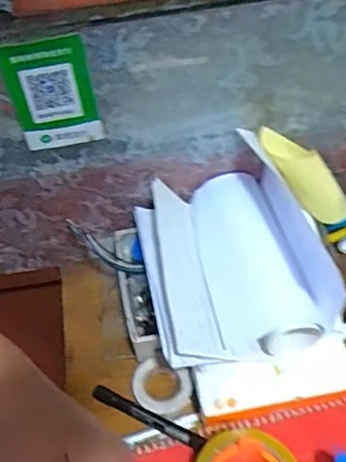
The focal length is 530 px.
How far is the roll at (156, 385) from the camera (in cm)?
58.7
